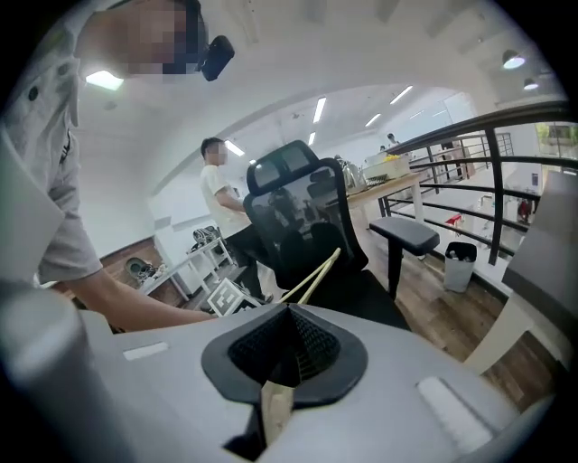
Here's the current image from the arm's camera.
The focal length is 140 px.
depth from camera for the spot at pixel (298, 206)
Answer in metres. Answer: 0.643 m
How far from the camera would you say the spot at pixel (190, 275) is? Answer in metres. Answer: 2.351 m
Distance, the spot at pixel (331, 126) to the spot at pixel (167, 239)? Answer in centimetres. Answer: 653.4 cm
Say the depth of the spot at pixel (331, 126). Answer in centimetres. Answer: 454.7 cm
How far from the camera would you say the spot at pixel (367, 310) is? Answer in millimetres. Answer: 410 mm
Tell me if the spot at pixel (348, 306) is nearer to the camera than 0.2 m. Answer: no
